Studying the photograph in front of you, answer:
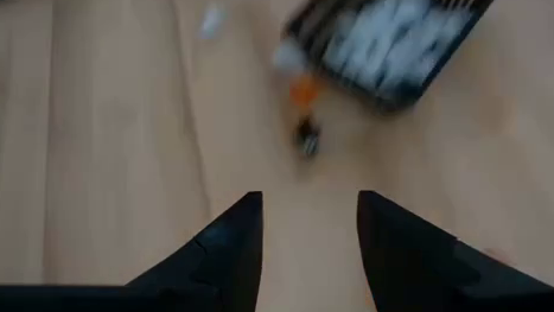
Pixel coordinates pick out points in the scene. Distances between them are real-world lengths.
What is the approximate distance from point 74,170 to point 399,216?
0.31 meters

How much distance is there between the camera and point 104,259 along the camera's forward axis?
0.951 feet

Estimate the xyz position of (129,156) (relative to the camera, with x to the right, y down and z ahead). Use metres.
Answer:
(-0.123, 0.000, 0.323)

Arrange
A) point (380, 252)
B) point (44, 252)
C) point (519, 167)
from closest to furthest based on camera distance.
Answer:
point (380, 252), point (519, 167), point (44, 252)

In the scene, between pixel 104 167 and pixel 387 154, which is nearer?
pixel 387 154

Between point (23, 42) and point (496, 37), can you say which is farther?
point (23, 42)

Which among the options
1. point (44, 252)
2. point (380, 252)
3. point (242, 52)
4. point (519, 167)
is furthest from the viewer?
point (242, 52)

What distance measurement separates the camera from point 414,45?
0.31 metres

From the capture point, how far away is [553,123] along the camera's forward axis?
276mm

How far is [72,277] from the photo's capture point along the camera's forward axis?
0.946 feet

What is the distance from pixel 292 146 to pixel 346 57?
0.09 metres

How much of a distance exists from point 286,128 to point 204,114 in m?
0.07

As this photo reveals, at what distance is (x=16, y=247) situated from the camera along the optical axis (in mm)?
306

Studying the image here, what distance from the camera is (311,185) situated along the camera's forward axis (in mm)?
287

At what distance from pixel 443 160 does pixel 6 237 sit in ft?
1.13

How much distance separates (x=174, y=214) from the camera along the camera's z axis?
0.30 metres

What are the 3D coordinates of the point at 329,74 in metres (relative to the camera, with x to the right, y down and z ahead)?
(0.041, -0.064, 0.300)

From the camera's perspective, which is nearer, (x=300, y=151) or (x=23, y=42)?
(x=300, y=151)

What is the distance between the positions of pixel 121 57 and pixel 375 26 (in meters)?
0.24

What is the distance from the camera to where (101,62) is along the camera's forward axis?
370 millimetres

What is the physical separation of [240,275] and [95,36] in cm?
38.8

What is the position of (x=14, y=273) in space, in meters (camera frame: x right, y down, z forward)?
(-0.201, 0.090, 0.296)

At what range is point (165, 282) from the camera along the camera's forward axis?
59 mm
